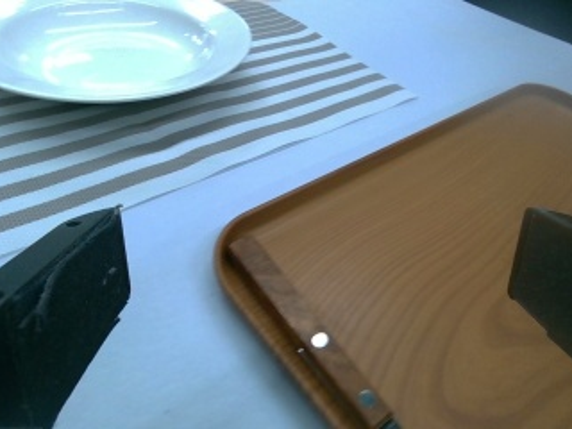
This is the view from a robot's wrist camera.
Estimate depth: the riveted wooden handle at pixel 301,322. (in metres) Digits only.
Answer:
0.16
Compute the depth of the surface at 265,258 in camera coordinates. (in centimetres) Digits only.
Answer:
18
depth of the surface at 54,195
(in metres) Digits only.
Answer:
0.21
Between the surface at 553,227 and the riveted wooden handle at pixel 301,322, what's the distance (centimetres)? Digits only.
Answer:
10
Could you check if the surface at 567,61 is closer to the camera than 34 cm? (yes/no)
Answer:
No
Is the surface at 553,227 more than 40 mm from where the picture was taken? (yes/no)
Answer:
Yes
